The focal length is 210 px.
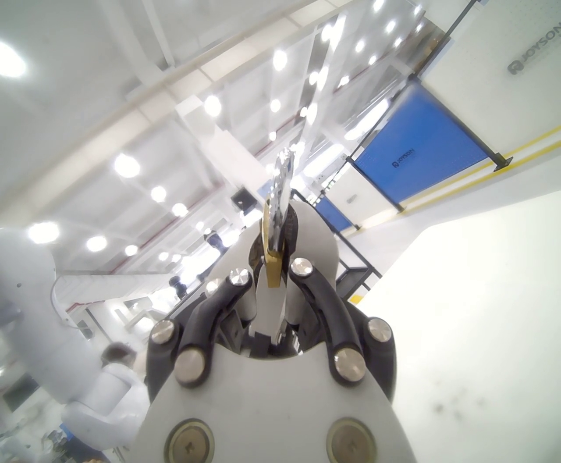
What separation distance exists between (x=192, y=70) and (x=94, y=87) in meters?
1.14

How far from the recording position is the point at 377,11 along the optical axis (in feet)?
11.69

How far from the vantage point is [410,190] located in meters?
2.82

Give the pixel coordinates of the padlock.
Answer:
[273,267]

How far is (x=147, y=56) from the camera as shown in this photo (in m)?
2.37

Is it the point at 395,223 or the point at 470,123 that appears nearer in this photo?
the point at 470,123

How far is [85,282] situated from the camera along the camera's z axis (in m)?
3.92

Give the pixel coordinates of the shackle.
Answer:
(280, 183)

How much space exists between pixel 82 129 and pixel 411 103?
378.1 centimetres

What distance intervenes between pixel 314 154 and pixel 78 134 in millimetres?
4820

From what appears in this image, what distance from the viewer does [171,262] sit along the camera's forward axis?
19.887ft

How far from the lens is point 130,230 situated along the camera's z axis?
4225 millimetres

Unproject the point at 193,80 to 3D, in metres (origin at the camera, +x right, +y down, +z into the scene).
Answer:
(-1.061, -1.791, 2.550)

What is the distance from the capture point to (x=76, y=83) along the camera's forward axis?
206.1 centimetres

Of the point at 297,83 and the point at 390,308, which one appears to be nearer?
the point at 390,308

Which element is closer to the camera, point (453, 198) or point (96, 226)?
point (453, 198)

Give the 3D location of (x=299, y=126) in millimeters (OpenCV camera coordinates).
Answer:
(516, -2358, 5059)

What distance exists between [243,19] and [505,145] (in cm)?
346.8

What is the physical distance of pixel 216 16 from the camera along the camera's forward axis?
8.347 ft
